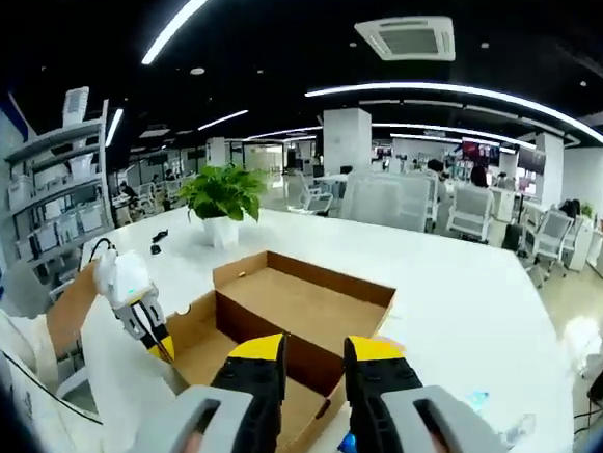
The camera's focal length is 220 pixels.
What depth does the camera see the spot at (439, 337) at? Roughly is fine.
~0.33 metres
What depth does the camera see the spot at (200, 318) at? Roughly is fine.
~0.35 metres
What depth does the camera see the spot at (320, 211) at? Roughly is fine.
~2.95 metres
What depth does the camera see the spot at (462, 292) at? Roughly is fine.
~0.45 metres
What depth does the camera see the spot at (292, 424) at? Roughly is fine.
~0.21 metres
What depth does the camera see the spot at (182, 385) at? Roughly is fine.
~0.25 metres
